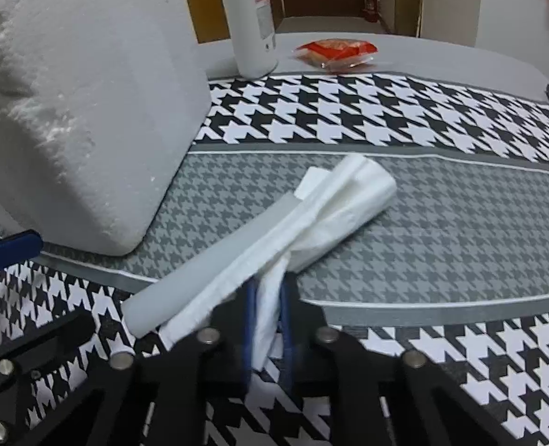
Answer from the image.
range to the white plastic wrap at (312, 225): 0.125 m
the houndstooth cloth at (428, 225) camera distance: 0.143 m
measured depth of the point at (229, 371): 0.072 m
the point at (401, 143) z-depth: 0.184 m
estimated depth of the point at (305, 420): 0.096 m
nearest pick (the point at (214, 439), the point at (56, 202)): the point at (214, 439)
lens-to-point at (443, 381) distance: 0.059 m
